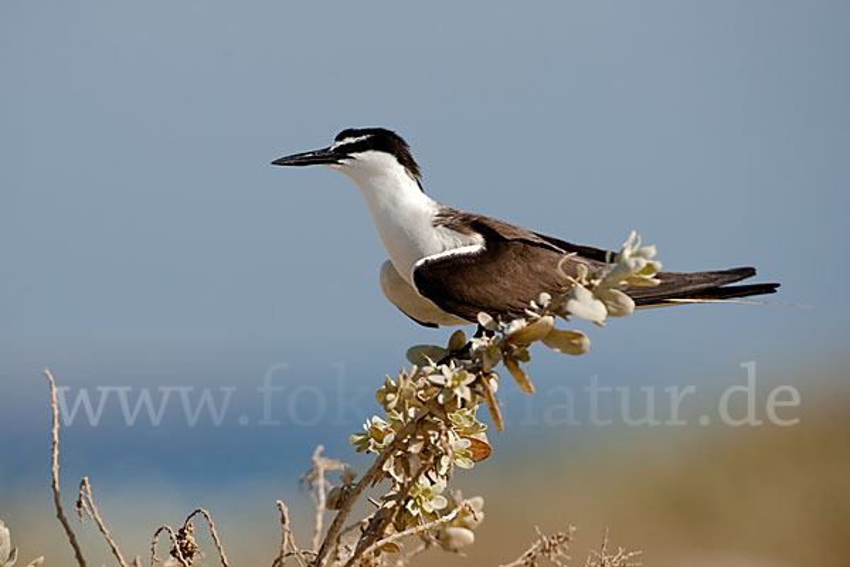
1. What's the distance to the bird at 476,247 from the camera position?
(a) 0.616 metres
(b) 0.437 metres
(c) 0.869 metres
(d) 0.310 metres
c
